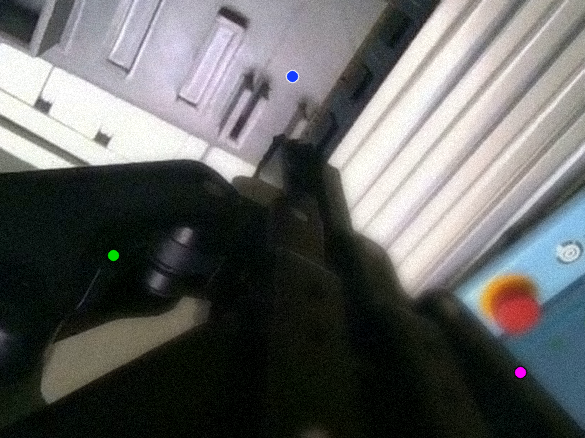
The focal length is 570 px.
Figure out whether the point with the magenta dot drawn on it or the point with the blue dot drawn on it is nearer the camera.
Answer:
The point with the magenta dot drawn on it
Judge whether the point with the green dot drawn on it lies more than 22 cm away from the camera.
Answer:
No
